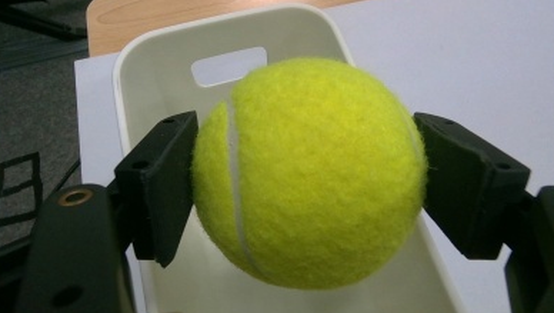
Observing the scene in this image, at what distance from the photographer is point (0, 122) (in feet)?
3.290

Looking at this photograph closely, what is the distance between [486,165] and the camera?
2.92 inches

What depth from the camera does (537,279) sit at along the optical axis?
0.217ft

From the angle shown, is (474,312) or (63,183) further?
(63,183)

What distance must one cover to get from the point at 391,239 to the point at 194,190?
6.0cm

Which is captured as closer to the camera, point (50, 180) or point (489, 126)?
point (489, 126)

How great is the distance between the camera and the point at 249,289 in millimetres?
182

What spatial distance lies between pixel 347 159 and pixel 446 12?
26.6 centimetres

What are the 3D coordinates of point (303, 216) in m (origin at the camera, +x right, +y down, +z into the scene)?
(0.007, 0.015, 0.077)

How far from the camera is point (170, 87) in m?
0.169

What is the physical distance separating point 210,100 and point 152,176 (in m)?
0.117

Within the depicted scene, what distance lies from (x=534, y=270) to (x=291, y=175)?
59 millimetres

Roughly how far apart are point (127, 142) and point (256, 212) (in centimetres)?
6.9

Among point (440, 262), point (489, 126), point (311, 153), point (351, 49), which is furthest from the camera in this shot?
point (351, 49)

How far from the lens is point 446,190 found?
89 mm

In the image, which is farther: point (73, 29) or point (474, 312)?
point (73, 29)

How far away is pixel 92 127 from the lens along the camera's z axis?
0.750 feet

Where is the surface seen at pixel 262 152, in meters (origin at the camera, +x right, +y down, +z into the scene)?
(-0.004, -0.001, 0.080)

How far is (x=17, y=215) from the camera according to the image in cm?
89.9

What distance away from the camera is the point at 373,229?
80 mm

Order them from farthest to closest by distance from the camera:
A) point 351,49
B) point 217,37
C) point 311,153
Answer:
point 351,49, point 217,37, point 311,153

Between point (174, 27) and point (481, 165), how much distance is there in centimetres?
13.2

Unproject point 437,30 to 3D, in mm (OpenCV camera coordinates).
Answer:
(137, -107, 261)
